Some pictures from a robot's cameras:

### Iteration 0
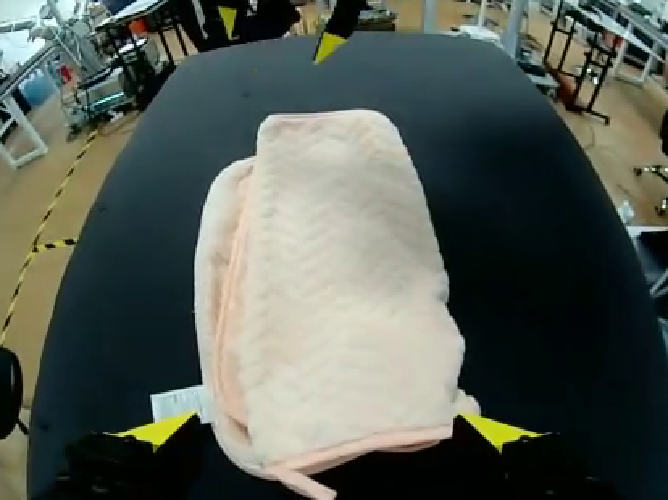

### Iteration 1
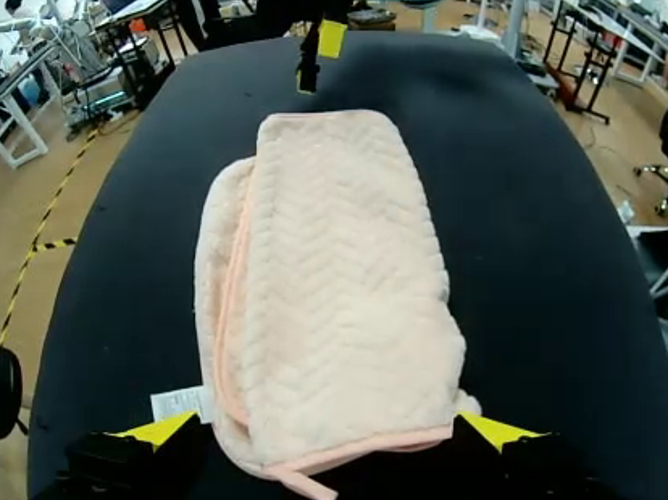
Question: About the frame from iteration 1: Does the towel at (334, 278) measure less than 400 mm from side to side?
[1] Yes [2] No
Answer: 1

